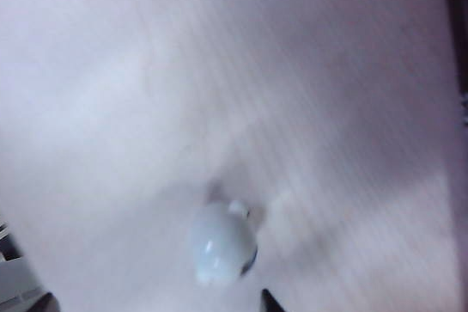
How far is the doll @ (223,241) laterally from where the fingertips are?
Right by 0.016 m.
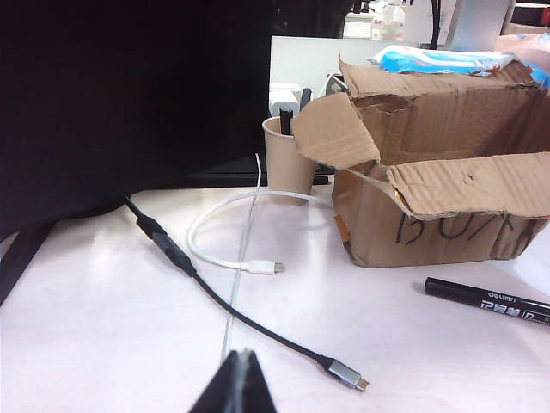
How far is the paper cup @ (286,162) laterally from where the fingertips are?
Right by 0.011 m.
